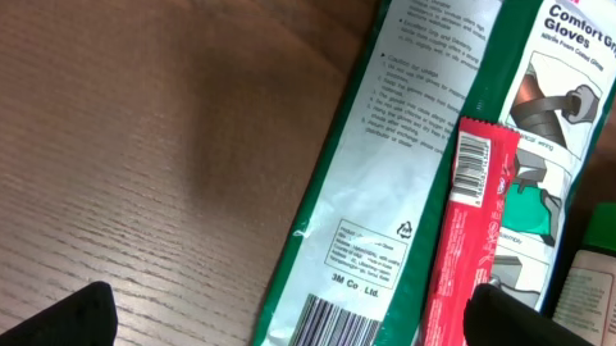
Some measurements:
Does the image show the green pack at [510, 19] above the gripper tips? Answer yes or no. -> yes
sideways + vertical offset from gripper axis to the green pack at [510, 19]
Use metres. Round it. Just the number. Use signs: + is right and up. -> 0.11, 0.04
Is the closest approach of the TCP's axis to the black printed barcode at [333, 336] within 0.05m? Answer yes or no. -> no
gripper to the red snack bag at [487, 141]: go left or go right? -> right
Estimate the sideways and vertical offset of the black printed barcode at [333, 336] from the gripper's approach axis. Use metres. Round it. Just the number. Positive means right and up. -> 0.02, -0.09
